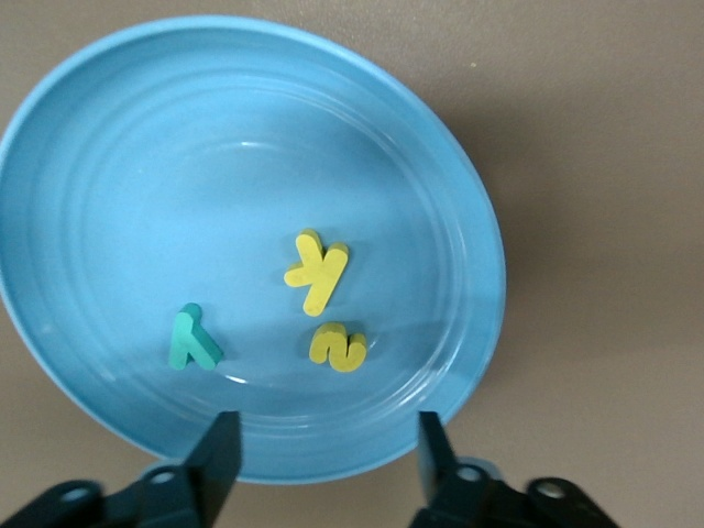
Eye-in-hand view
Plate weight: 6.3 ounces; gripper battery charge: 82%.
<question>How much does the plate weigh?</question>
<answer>The plate weighs 6.3 ounces.</answer>
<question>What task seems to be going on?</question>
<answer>Possibly picking up small letter-like pieces</answer>
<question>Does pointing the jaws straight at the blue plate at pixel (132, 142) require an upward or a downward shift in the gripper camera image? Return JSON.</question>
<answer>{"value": "up"}</answer>
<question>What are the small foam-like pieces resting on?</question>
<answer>They are resting on a round blue plate.</answer>
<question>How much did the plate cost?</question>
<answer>The photo can't tell us what the plate cost.</answer>
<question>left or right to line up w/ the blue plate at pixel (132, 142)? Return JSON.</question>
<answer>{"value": "left"}</answer>
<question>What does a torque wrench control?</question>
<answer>How tightly a fastener is turned</answer>
